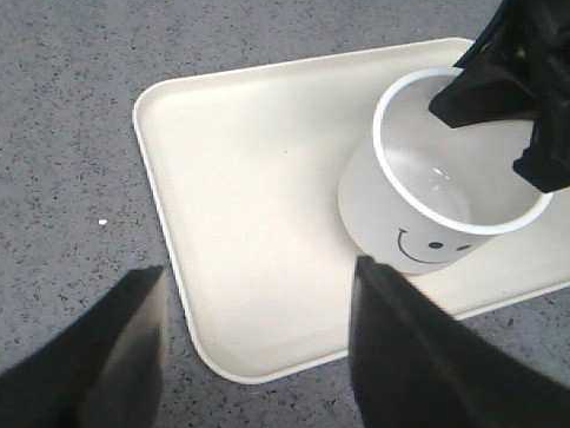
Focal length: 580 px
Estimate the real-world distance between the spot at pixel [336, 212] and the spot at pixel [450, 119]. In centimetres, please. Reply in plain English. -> That's roughly 9.9 cm.
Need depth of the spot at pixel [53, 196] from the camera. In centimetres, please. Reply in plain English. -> 35.6 cm, roughly.
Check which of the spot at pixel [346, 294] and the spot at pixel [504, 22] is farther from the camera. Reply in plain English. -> My answer is the spot at pixel [346, 294].
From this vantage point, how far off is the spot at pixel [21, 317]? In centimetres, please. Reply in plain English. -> 31.7 cm, roughly.
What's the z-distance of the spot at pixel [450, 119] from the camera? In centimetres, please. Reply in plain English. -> Its depth is about 32.5 cm.
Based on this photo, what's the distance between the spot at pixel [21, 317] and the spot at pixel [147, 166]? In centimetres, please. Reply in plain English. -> That's roughly 11.3 cm.
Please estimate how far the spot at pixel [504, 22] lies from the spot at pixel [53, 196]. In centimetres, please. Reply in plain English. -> Best guess: 27.2 cm.
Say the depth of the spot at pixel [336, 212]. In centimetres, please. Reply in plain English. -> 38.5 cm, roughly.
